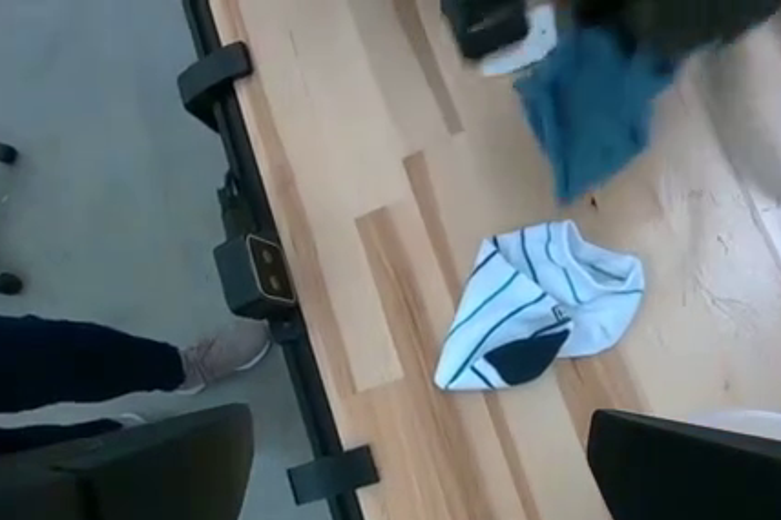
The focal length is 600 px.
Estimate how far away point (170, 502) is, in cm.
7.8
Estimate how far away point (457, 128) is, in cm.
38.2
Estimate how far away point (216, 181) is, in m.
1.409
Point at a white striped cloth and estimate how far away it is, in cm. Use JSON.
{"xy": [541, 312], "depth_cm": 34.2}
